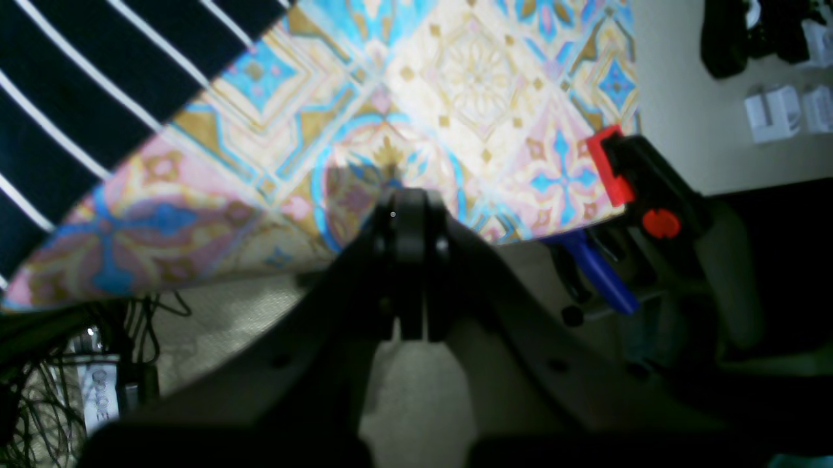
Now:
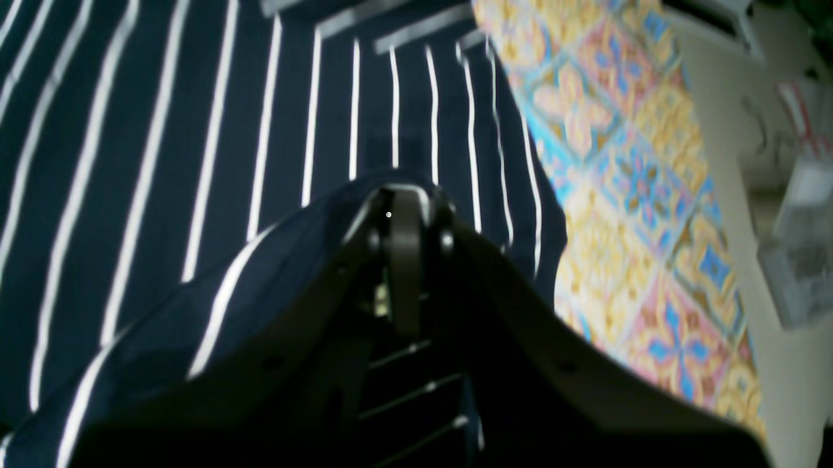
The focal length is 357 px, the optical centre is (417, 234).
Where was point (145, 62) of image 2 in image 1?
out of view
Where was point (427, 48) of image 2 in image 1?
out of view
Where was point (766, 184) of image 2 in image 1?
out of view
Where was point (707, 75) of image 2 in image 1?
out of view
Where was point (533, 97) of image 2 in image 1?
out of view
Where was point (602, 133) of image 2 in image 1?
out of view
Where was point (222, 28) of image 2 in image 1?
out of view
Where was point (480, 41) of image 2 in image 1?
out of view
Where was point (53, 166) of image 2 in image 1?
out of view
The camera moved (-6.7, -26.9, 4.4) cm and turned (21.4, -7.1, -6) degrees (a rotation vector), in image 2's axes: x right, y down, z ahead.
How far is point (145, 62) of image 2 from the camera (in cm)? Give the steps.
In image 1: out of view, so can't triangulate
Estimated depth ≈ 20.2 cm
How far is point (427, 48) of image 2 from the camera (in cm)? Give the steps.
In image 1: out of view, so can't triangulate
Estimated depth ≈ 27.2 cm
